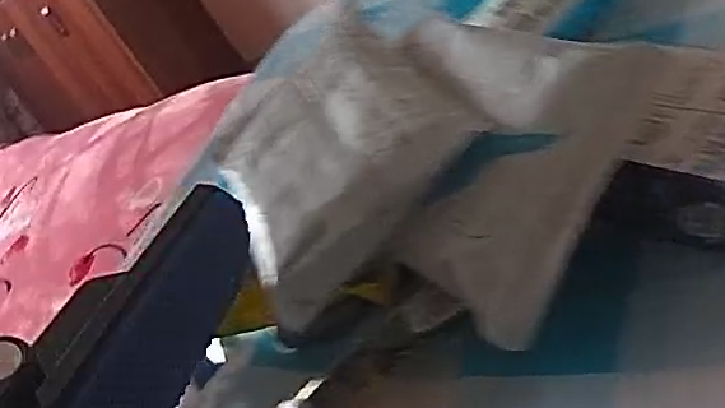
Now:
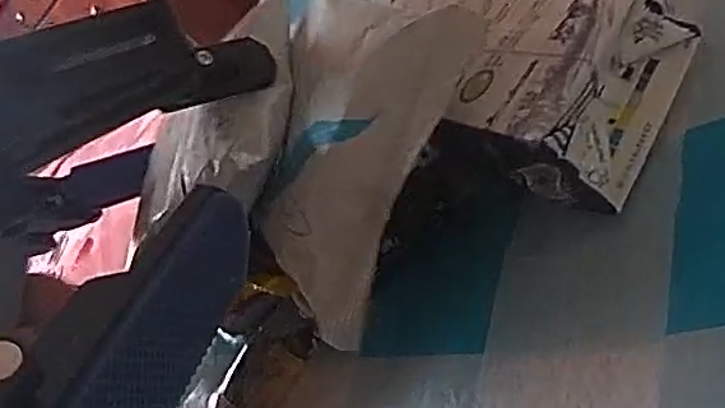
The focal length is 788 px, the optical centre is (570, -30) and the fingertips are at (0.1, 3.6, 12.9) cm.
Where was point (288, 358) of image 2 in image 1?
[372, 372]
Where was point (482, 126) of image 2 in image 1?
[660, 165]
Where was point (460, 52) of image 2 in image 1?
[640, 96]
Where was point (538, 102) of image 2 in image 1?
[721, 150]
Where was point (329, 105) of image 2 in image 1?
[513, 117]
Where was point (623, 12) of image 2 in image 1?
out of view
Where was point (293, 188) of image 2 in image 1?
[467, 192]
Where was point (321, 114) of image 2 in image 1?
[504, 124]
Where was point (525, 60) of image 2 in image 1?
[694, 115]
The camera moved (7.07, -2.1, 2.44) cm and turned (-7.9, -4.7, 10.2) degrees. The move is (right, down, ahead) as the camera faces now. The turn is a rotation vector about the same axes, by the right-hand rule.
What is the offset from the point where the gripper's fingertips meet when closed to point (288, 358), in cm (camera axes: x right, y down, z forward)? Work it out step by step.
Same point in image 1: (372, 372)
Lens distortion: too large to triangulate
Depth ≈ 23.4 cm
Right of the camera ≈ -9.7 cm
Down from the camera ≈ 13.3 cm
Offset = (right, down, depth) − fingertips = (-9.7, 13.3, 23.4) − (0.1, 3.6, 12.9) = (-9.8, 9.7, 10.5) cm
Would the fingertips close on that exact spot? no
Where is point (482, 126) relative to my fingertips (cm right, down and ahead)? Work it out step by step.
Same point in image 1: (660, 165)
Lens distortion: small
With the camera's turn undone = (660, 165) rotated by (7.9, 4.7, -10.2) degrees = (747, 31)
Disparity in x = 747 − 482 = 265 px
Pixels from centre = 747 − 570 = 177 px
Depth = (focal length × move right − pixels from centre × move ahead) ÷ disparity = (788 × 7.07 − 177 × 2.44) ÷ 265 = (5571.16 − 431.88) ÷ 265 = 5139.28 ÷ 265 = 19.4 cm
Right of the camera = (x − centre x) × depth ÷ focal length = (482 − 570) × 19.4 ÷ 788 = -2.2 cm
Down from the camera = (y − centre y) × depth ÷ focal length = (126 − (-30)) × 19.4 ÷ 788 = 3.8 cm
Offset = (right, down, depth) − fingertips = (-2.2, 3.8, 19.4) − (0.1, 3.6, 12.9) = (-2.3, 0.2, 6.5) cm
Would the fingertips close on that exact spot? no
